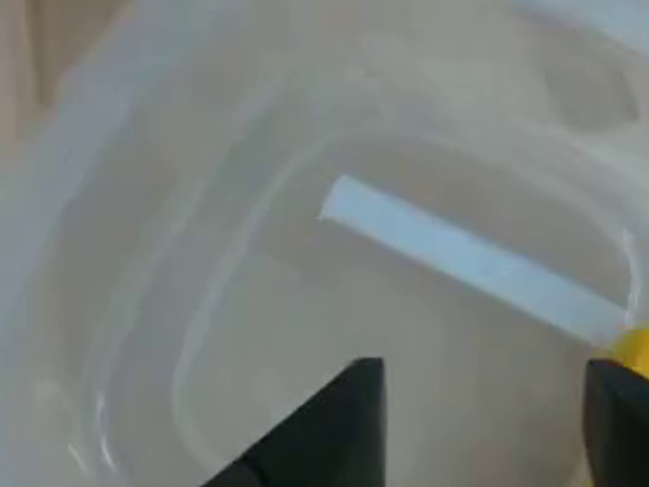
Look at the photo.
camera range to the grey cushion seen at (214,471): not visible
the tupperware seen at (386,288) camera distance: 196 mm
